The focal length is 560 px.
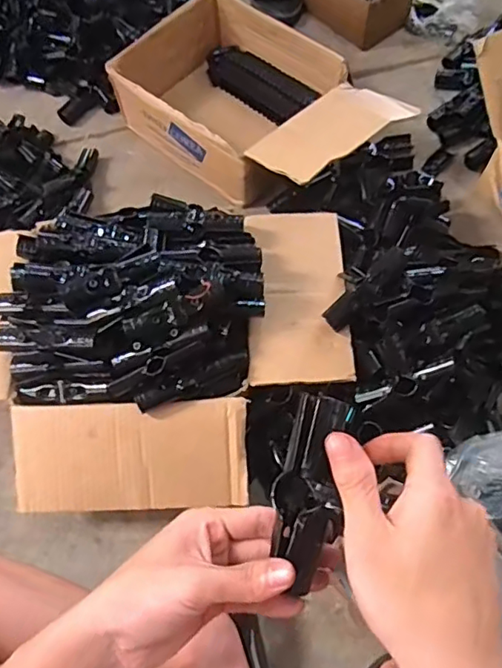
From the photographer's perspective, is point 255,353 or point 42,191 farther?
point 42,191

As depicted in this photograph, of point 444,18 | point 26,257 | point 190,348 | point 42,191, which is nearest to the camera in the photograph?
point 190,348

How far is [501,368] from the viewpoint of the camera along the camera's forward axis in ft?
2.47

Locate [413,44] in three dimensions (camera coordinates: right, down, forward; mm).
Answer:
(322, -574, 1143)

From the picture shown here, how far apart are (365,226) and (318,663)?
60.7cm

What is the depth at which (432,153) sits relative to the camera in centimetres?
101.6

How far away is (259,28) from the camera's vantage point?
104.4 cm

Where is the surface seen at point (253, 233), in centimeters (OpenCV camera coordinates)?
(0.4, -14.1, 79.1)

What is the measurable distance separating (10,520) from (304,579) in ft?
1.90

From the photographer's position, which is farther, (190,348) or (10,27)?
(10,27)

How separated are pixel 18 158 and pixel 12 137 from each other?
0.04 meters

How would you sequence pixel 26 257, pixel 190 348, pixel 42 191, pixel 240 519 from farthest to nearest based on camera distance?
pixel 42 191
pixel 26 257
pixel 190 348
pixel 240 519

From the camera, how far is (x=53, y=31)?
1.13m

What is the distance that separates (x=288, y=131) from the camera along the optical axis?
0.90m

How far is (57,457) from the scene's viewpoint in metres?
0.71

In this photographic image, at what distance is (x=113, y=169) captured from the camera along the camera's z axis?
3.476 ft

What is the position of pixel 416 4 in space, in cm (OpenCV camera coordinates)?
(33.3, -66.4, 116.2)

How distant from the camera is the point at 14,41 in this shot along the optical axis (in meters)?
1.13

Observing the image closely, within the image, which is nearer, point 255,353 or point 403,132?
point 255,353

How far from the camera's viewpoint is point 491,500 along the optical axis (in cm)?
65.9

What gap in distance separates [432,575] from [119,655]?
0.619 feet

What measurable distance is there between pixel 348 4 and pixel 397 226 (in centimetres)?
52.2

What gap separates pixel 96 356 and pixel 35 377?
97mm
